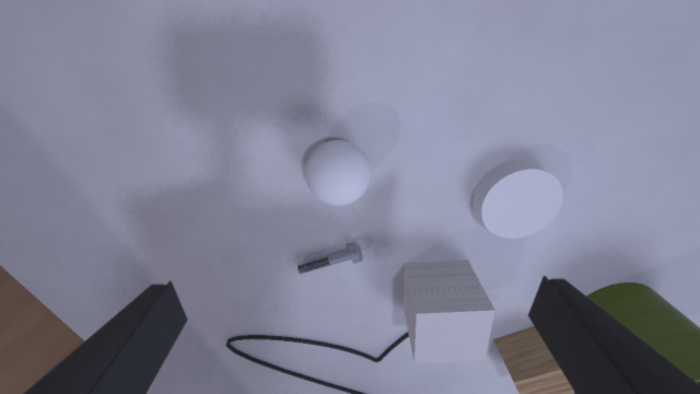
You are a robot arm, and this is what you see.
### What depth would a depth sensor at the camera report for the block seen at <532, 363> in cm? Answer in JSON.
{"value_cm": 26.7}

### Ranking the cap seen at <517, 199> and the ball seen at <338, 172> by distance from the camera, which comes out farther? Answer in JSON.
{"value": "cap"}

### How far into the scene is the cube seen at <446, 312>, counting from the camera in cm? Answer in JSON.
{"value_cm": 20.9}

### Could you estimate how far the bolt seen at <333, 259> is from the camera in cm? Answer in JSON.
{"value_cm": 24.3}

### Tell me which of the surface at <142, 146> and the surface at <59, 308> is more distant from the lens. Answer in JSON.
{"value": "surface at <59, 308>"}

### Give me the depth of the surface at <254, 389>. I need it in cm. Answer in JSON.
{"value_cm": 34.1}

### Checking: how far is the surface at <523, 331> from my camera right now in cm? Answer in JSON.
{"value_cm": 29.3}

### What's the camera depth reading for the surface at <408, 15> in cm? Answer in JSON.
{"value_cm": 17.5}

